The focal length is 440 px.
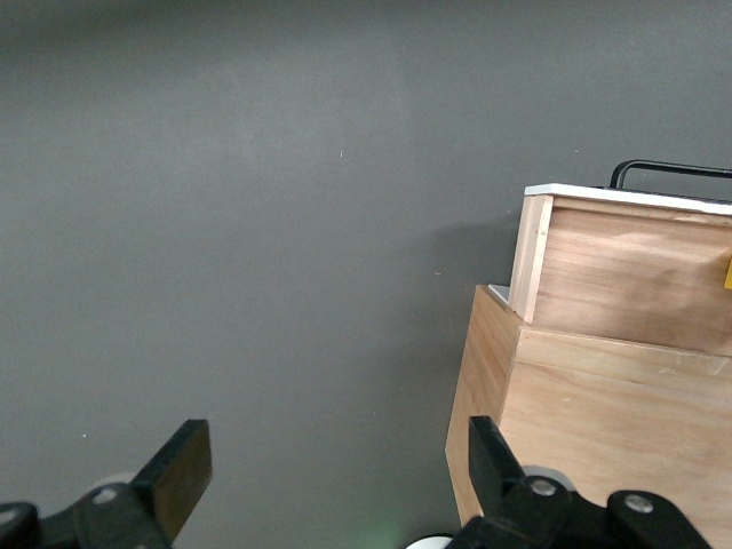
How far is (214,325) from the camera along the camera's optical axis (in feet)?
2.07

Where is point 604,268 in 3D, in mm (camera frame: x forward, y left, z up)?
(465, -248, 12)

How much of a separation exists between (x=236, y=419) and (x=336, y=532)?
0.24m

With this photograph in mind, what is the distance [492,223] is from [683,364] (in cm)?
27.3

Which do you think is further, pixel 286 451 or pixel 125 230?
pixel 286 451

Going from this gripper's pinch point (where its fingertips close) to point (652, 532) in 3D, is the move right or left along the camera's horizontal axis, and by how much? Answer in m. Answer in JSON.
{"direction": "right", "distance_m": 0.067}

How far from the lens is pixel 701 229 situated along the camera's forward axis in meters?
0.45

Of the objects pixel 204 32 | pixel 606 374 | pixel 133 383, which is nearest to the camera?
pixel 606 374

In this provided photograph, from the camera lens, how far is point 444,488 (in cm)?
66.4

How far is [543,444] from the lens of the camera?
0.42 m

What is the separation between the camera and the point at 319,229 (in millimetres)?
599

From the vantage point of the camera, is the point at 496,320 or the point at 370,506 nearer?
the point at 496,320

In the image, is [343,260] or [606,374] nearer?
[606,374]

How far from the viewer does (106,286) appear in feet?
2.05

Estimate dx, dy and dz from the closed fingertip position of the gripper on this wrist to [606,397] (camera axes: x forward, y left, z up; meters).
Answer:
(0.241, -0.229, -0.047)

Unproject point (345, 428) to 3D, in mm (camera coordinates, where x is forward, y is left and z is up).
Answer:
(652, 35, -219)

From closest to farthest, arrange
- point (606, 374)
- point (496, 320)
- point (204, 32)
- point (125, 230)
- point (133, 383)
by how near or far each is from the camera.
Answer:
point (606, 374) < point (496, 320) < point (204, 32) < point (125, 230) < point (133, 383)

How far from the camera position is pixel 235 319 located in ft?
2.06

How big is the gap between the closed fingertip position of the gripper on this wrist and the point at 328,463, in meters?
0.55

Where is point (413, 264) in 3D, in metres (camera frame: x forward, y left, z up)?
(0.603, -0.060, 0.020)

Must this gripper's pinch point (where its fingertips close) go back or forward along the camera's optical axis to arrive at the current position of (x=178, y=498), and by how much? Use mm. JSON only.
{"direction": "back", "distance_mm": 38}

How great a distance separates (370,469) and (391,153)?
1.502 ft

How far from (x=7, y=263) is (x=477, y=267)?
0.66 m

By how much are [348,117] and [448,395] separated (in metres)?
0.41

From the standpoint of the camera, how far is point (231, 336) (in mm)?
633

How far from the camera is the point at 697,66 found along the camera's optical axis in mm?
545

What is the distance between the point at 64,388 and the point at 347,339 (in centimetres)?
43.4
